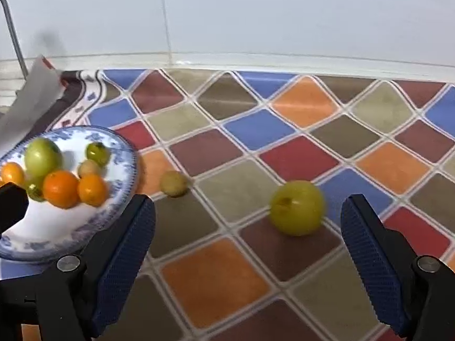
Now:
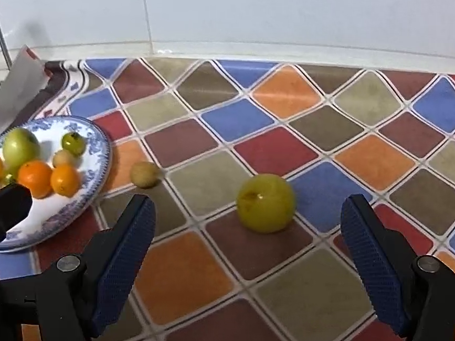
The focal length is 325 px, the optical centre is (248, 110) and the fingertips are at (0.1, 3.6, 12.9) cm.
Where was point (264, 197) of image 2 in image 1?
[298, 202]
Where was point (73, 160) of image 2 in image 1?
[99, 170]
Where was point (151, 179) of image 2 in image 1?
[181, 188]
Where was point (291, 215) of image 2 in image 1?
[320, 219]
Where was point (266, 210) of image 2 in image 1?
[299, 215]
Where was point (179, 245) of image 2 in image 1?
[213, 251]
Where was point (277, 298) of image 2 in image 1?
[312, 297]
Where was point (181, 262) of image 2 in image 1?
[216, 267]
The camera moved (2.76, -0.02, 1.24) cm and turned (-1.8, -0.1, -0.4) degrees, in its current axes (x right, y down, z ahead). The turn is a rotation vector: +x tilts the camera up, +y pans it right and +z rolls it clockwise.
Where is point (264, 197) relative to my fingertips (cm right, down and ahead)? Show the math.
Same point in image 1: (298, 202)
Lens distortion: small
Without the rotation = (298, 202) rotated by (1.8, 0.1, 0.4) degrees = (298, 191)
Shift in x = 298 - 264 = 34 px
Pixels from centre = 298 - 248 = 50 px
Depth = (focal length * move right - pixels from centre * move ahead) / shift = (325 * 2.76 - 50 * 1.24) / 34 = (897 - 62) / 34 = 835 / 34 = 24.6 cm
Right of the camera: about 1.3 cm
Down from the camera: about 6.8 cm
Offset = (right, down, depth) - fingertips = (1.3, 6.8, 24.6) - (0.1, 3.6, 12.9) = (1.2, 3.2, 11.7) cm
Between the fingers? no
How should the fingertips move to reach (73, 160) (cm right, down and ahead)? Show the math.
Same point in image 1: (99, 170)
Lens distortion: too large to triangulate
Depth by eye: about 31.6 cm
Right of the camera: about -19.1 cm
Down from the camera: about 5.5 cm
Offset = (right, down, depth) - fingertips = (-19.1, 5.5, 31.6) - (0.1, 3.6, 12.9) = (-19.2, 1.9, 18.7) cm
Between the fingers? no
